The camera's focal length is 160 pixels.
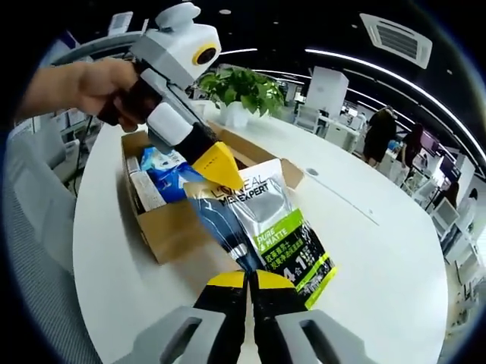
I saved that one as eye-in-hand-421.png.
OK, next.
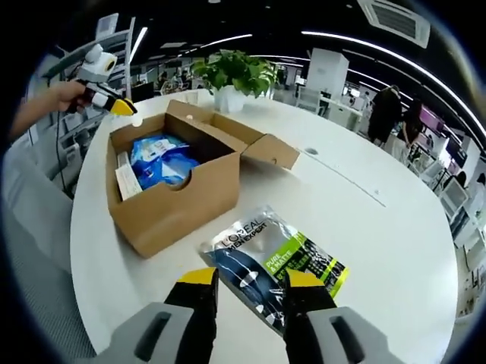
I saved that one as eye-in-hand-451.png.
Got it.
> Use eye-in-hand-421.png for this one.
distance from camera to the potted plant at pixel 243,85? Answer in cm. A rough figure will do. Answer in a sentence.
The potted plant at pixel 243,85 appears at a camera distance of 55 centimeters.
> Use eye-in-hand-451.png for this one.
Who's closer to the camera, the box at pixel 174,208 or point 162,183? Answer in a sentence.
Of the box at pixel 174,208 and point 162,183, the lower depth value goes to point 162,183.
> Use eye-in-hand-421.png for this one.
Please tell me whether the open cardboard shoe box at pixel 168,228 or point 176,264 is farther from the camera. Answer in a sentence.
Of the open cardboard shoe box at pixel 168,228 and point 176,264, the one farther from the camera is point 176,264.
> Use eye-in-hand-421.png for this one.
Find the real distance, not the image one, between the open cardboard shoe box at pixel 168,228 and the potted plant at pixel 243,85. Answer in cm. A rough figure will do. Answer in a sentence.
The actual distance between the open cardboard shoe box at pixel 168,228 and the potted plant at pixel 243,85 is close to 63 centimeters.
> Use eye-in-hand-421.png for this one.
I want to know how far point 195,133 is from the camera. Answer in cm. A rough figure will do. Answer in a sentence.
The estimated depth of point 195,133 from the camera is 10 centimeters.
